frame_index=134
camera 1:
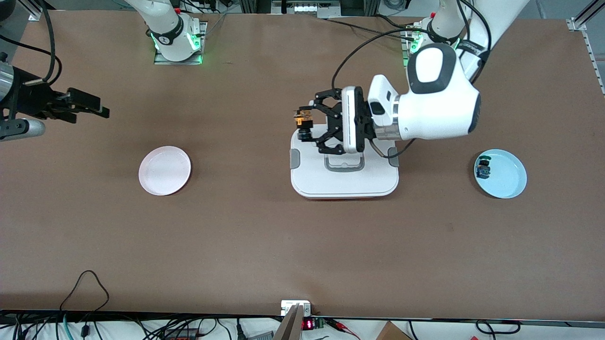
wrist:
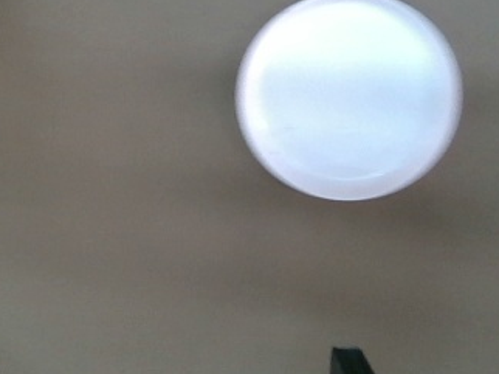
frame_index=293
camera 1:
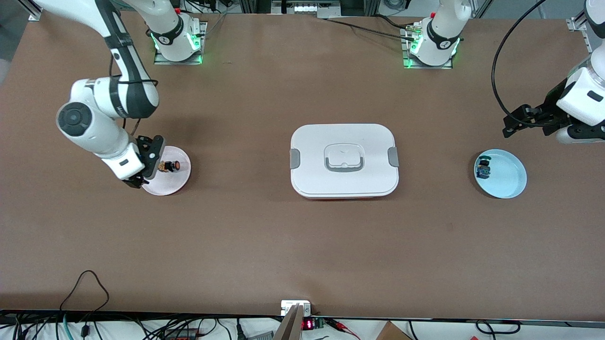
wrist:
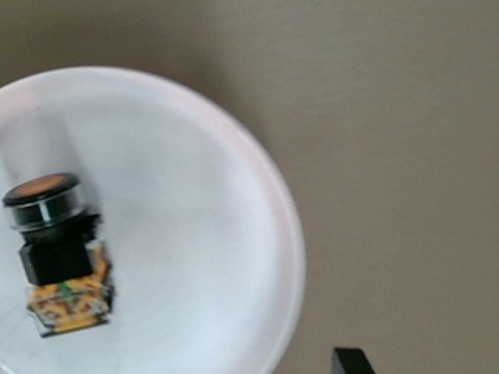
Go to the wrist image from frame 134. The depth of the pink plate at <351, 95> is 53 centimeters.
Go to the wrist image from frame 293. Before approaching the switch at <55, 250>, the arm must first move 5 centimeters to the left and 0 centimeters up.
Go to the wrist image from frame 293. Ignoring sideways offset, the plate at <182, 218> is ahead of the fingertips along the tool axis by 12 centimeters.
